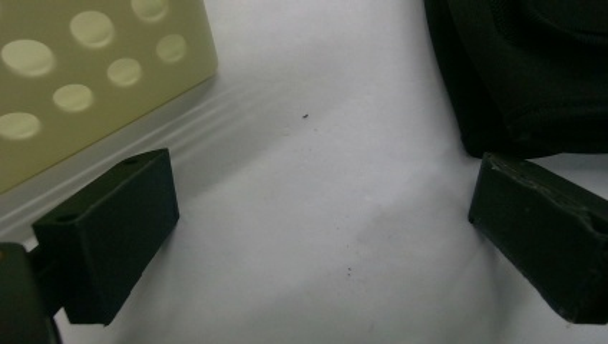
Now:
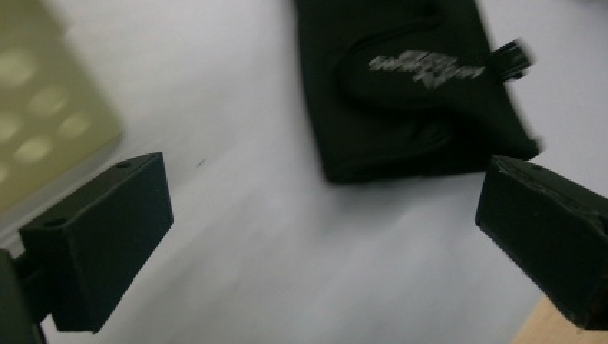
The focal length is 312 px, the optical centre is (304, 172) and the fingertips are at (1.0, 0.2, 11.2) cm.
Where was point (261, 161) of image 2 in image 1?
[380, 120]
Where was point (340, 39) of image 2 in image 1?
out of view
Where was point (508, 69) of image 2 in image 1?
out of view
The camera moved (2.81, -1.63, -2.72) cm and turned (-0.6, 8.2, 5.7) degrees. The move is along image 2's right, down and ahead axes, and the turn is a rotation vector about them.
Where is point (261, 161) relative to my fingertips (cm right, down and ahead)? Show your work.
Match in image 1: (380, 120)
Lens distortion: small
With the camera's turn undone = (380, 120) rotated by (0.6, -8.2, -5.7) degrees = (329, 113)
Parallax in x = 329 - 261 = 68 px
Pixels from centre = 329 - 304 = 25 px
Depth = (focal length * move right - pixels from centre * move ahead) / parallax = (312 * 2.81 - 25 * (-2.72)) / 68 = (876.72 - (-68)) / 68 = 944.72 / 68 = 13.9 cm
Right of the camera = (x - centre x) * depth / focal length = (261 - 304) * 13.9 / 312 = -1.9 cm
Down from the camera = (y - centre y) * depth / focal length = (161 - 172) * 13.9 / 312 = -0.5 cm
Offset = (right, down, depth) - fingertips = (-1.9, -0.5, 13.9) - (1.0, 0.2, 11.2) = (-2.9, -0.7, 2.7) cm
If I closed now, would that point be between the fingertips? no
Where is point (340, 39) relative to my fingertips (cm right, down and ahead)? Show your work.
Match in image 1: out of view, so can't triangulate
Estimated depth: about 15.3 cm
Right of the camera = (x - centre x) * depth / focal length = (340 - 304) * 15.3 / 312 = 1.8 cm
Down from the camera = (y - centre y) * depth / focal length = (39 - 172) * 15.3 / 312 = -6.5 cm
Offset = (right, down, depth) - fingertips = (1.8, -6.5, 15.3) - (1.0, 0.2, 11.2) = (0.8, -6.7, 4.1) cm
If I closed now, would that point be between the fingertips? no
